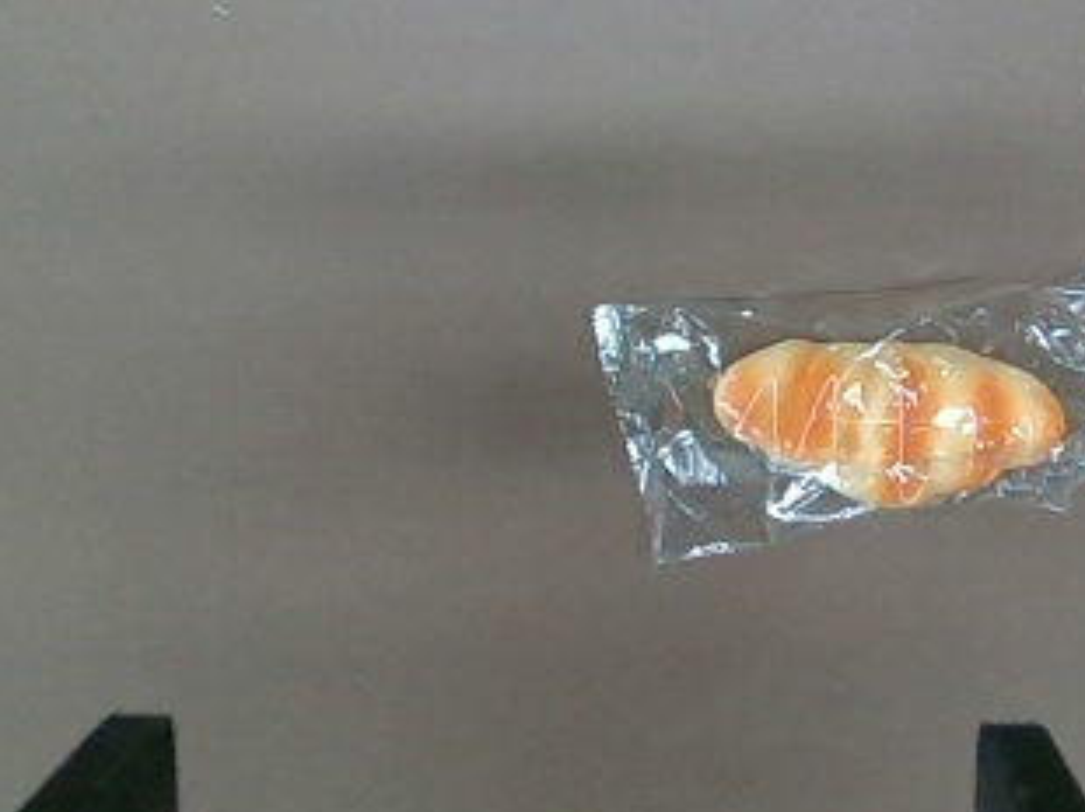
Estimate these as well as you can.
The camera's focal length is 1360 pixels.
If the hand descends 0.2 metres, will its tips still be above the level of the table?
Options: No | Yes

Yes

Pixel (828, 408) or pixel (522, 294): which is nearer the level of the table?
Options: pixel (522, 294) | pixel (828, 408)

pixel (522, 294)

